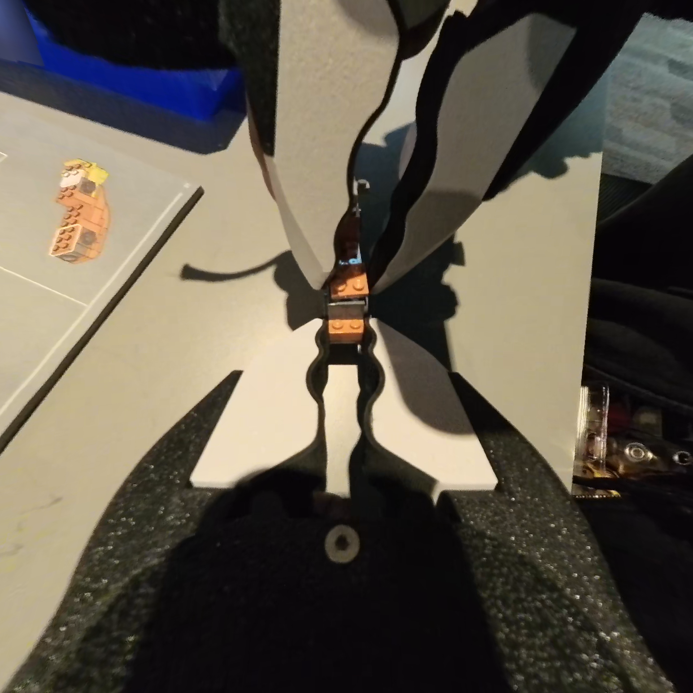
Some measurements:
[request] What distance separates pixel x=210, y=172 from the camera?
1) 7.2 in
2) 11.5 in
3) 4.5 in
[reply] 1
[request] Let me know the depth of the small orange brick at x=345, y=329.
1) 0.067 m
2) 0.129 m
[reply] 2
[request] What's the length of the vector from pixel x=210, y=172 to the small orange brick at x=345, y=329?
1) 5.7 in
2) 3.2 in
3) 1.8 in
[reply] 1
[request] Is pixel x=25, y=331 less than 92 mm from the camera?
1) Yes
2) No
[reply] 2
